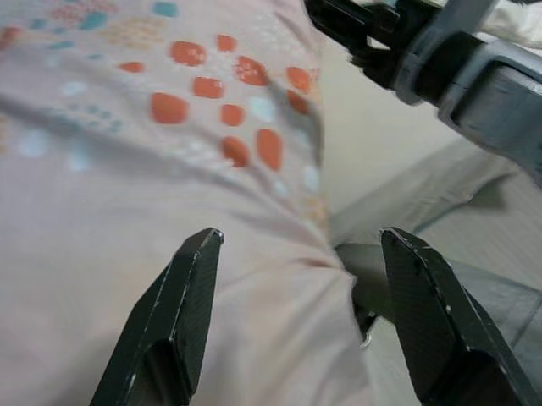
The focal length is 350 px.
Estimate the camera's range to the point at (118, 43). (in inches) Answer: 12 in
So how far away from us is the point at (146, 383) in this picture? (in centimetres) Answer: 7 cm
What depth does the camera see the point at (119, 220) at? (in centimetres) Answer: 21 cm
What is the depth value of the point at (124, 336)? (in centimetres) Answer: 7 cm
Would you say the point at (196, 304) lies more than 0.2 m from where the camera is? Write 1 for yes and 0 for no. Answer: 0
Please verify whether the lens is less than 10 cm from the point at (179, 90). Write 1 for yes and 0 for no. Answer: 0
